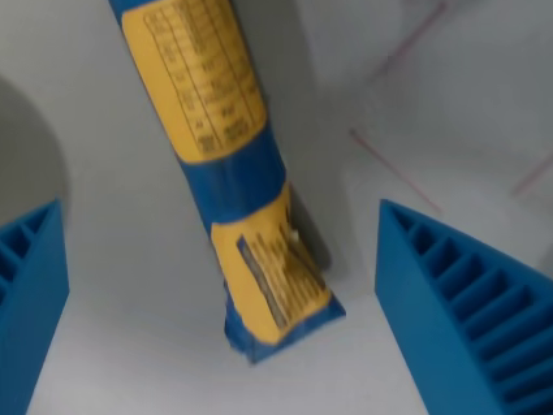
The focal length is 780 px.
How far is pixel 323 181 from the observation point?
276 mm

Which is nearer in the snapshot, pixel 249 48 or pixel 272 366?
pixel 249 48

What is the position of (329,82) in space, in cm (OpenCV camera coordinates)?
(1.8, -4.1, 26.2)

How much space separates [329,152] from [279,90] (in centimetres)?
2.8

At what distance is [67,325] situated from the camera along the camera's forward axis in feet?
0.967

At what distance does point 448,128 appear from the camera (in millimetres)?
270

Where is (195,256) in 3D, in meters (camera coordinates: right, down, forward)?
(-0.029, 0.018, 0.285)

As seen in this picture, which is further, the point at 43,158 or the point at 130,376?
the point at 130,376

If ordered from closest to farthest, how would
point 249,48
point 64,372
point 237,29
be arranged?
point 237,29 < point 249,48 < point 64,372

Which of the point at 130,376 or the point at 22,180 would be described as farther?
the point at 130,376

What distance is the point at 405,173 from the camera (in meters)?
0.276

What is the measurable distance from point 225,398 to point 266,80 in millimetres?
130

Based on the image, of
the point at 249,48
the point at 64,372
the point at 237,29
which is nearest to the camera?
the point at 237,29

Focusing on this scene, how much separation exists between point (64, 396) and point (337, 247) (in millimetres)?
124

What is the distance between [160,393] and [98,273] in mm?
58

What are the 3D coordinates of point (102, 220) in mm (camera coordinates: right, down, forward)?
(-62, 5, 278)

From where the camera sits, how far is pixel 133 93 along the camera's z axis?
26.0 cm

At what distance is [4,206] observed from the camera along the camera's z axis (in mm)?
275

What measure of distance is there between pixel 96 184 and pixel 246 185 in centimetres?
6.3

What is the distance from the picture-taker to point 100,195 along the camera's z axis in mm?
274

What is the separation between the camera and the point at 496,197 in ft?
0.921

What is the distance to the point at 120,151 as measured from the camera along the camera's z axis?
0.879ft

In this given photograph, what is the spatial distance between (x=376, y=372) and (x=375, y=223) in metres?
0.064
